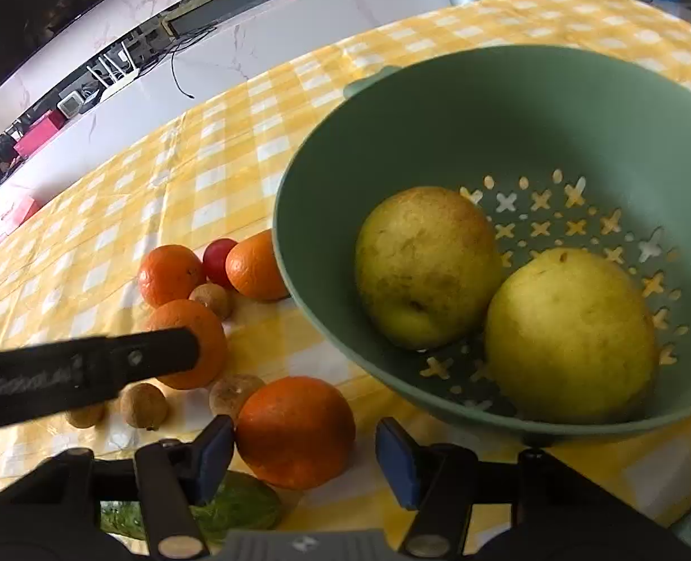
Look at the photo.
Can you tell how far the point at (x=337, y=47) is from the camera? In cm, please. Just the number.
48.3
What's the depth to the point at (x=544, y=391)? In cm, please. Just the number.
11.7
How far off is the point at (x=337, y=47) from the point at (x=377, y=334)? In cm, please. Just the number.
45.4
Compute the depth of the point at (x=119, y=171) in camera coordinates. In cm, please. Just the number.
47.6
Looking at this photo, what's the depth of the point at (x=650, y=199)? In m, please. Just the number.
0.174
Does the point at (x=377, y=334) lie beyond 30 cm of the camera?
Nope.
